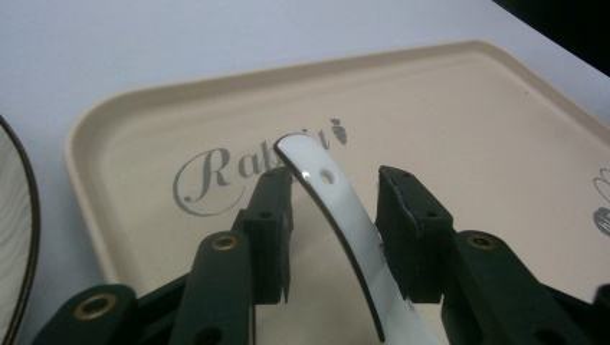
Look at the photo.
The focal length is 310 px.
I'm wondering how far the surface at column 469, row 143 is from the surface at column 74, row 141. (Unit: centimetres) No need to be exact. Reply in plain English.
The estimated distance from the surface at column 469, row 143 to the surface at column 74, row 141 is 22 centimetres.
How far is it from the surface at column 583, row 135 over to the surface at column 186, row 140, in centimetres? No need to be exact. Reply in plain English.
The estimated distance from the surface at column 186, row 140 to the surface at column 583, row 135 is 34 centimetres.
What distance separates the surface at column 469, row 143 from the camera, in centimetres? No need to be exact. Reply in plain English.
Looking through the camera, the surface at column 469, row 143 is about 22 centimetres away.
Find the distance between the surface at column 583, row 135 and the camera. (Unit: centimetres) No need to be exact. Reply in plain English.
The camera is separated from the surface at column 583, row 135 by 28 centimetres.
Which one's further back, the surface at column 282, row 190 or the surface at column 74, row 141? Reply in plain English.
In this photo, of the surface at column 282, row 190 and the surface at column 74, row 141, the more distant one is the surface at column 74, row 141.
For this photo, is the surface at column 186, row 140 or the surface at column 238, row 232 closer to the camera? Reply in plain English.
Of the surface at column 186, row 140 and the surface at column 238, row 232, the camera is closer to the surface at column 238, row 232.
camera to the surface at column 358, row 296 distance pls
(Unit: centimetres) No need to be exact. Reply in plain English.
From where the picture was taken, the surface at column 358, row 296 is about 12 centimetres away.
